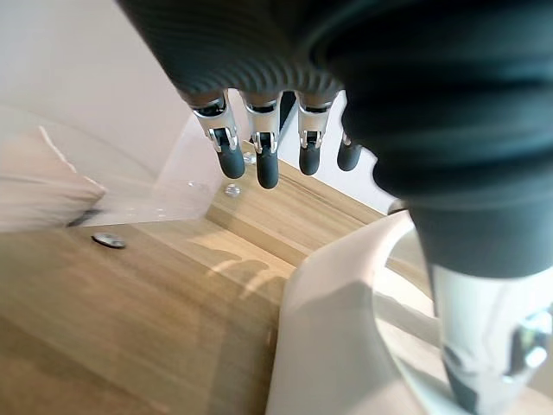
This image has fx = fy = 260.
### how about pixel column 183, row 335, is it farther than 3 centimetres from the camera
yes

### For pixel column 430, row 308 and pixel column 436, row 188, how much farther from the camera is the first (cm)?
approximately 12.0 centimetres

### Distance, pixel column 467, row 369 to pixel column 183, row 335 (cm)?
approximately 9.0 centimetres

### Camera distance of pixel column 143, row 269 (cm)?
approximately 9.7 centimetres

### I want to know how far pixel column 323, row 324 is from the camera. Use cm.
approximately 8.6 centimetres

